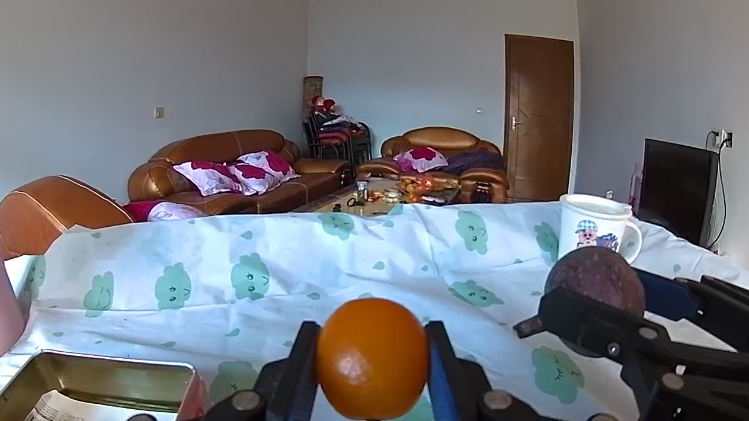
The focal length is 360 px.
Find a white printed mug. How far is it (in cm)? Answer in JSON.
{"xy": [591, 221], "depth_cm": 36.5}
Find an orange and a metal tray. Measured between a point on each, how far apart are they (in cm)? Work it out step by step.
Orange: at (370, 344), depth ≈ 9.7 cm
Metal tray: at (140, 384), depth ≈ 19.3 cm
Difference across the image ≈ 16.9 cm
Depth difference = 19.3 - 9.7 = 9.6 cm
Distance = sqrt(difference across the image^2 + depth difference^2) = sqrt(16.9^2 + 9.6^2) = 19.4 cm
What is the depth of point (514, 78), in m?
3.81
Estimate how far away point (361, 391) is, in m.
0.09
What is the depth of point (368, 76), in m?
4.30
